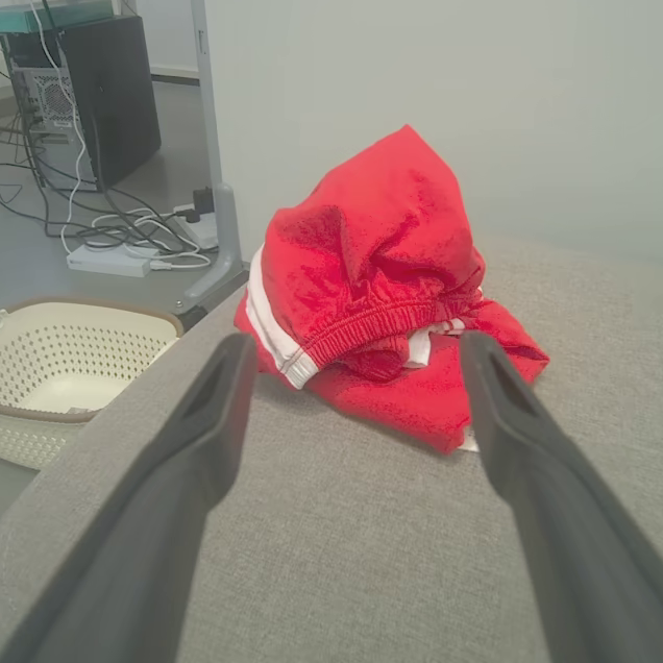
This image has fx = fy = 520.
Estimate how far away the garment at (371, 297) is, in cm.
30.1
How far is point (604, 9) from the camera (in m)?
0.633
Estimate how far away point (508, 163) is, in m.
0.773
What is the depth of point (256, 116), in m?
0.893
